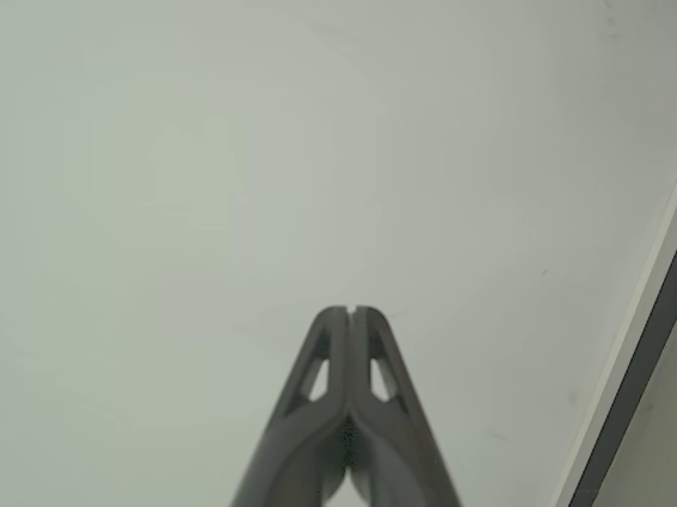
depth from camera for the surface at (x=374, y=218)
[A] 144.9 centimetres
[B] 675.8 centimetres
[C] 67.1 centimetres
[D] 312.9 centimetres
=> C
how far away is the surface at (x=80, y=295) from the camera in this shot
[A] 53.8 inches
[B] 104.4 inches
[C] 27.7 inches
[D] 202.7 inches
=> C
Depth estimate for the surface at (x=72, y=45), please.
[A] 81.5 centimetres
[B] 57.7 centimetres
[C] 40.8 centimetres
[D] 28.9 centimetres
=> B
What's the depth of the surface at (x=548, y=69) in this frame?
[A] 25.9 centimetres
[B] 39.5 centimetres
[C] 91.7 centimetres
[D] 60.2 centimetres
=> D
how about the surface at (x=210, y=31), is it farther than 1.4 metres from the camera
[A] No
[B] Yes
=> A
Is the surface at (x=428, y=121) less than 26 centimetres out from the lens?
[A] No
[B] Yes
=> A
